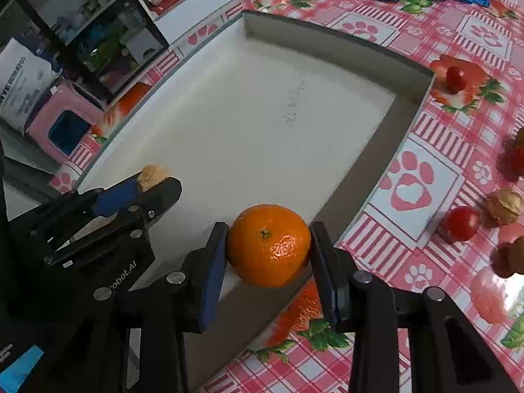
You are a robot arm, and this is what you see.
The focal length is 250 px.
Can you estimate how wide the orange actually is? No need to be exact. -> approximately 37 mm
